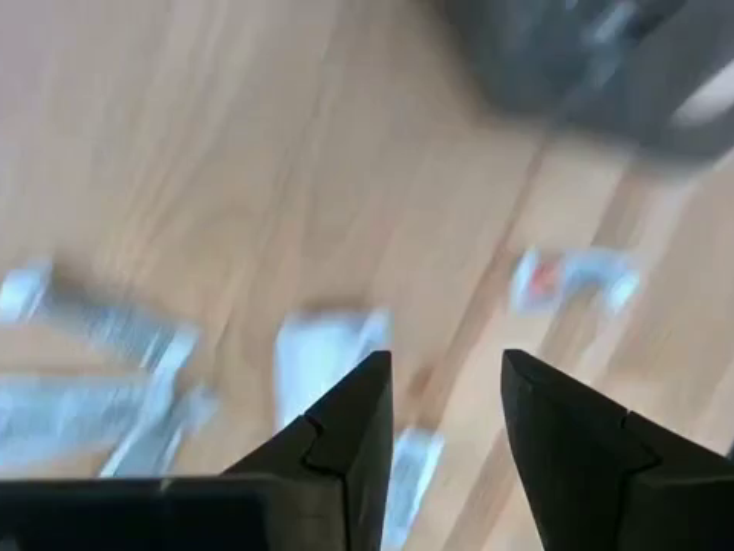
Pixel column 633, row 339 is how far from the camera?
roughly 243 millimeters

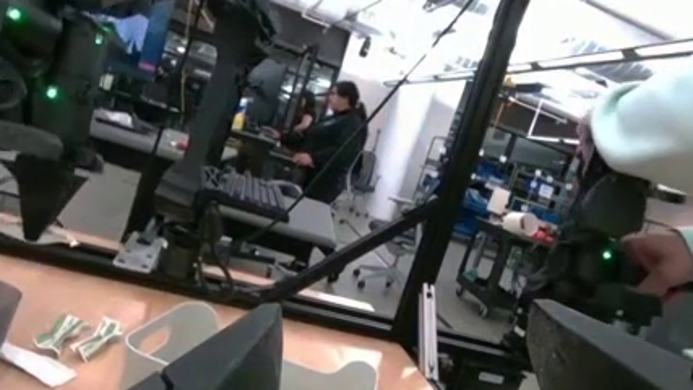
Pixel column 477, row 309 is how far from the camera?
roughly 4443 millimeters

